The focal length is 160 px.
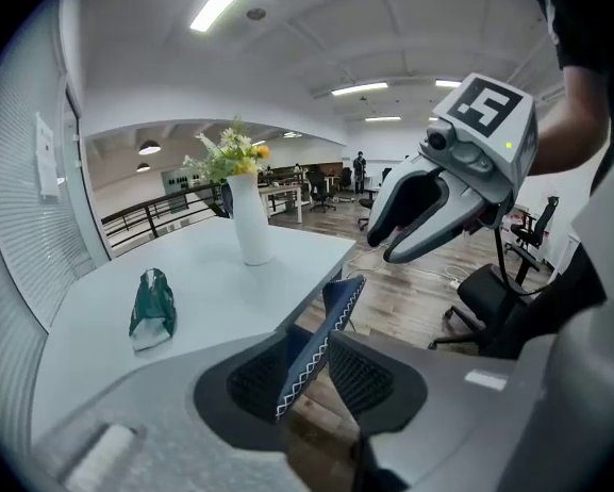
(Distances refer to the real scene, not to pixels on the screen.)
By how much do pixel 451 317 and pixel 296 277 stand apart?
4.497 ft

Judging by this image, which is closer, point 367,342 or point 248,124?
point 367,342

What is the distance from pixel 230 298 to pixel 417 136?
6190 mm

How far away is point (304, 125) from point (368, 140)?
2318mm

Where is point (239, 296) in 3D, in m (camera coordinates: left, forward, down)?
(0.149, 0.329, 0.111)

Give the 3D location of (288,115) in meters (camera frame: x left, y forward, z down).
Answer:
(0.445, 3.318, -3.202)

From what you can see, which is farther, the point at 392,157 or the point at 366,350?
the point at 392,157

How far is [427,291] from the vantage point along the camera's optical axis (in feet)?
4.022

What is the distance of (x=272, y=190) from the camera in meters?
2.622

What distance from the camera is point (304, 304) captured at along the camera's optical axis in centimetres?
32.0

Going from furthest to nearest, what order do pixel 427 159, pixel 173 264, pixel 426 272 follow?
1. pixel 426 272
2. pixel 173 264
3. pixel 427 159

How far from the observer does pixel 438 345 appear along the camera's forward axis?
2.491 ft

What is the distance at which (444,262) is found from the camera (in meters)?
1.556

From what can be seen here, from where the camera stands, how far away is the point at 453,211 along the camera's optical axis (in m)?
0.107

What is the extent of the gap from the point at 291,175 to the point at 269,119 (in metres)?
1.463

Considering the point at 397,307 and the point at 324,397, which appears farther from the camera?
the point at 397,307

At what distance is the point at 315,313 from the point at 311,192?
3.139 metres

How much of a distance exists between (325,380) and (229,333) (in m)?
0.828

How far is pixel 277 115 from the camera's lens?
309.0cm

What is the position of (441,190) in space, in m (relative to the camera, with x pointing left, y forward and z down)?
(-0.128, 0.123, -0.055)

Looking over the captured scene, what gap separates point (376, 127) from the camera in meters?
4.398

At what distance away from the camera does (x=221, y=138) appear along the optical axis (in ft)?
0.926

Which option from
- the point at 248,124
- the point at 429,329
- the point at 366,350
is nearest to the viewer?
the point at 366,350
